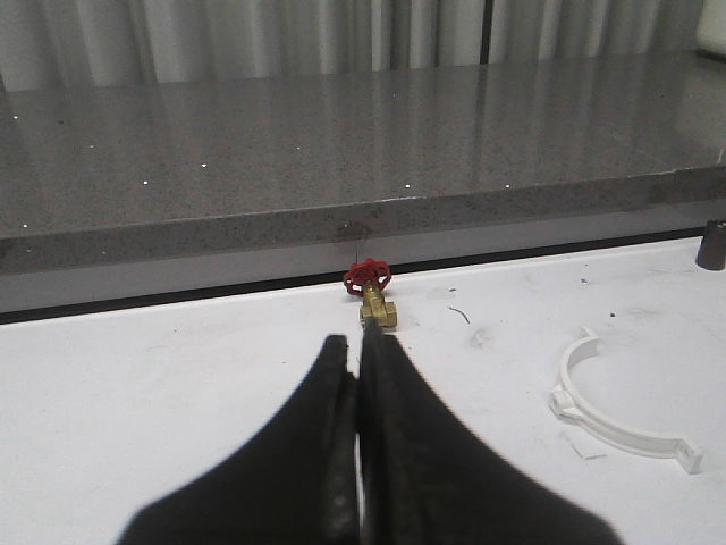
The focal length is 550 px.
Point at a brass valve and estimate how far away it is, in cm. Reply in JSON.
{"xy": [374, 307], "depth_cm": 54.8}
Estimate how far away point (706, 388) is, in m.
0.472
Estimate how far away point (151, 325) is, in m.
0.567
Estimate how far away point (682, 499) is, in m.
0.381
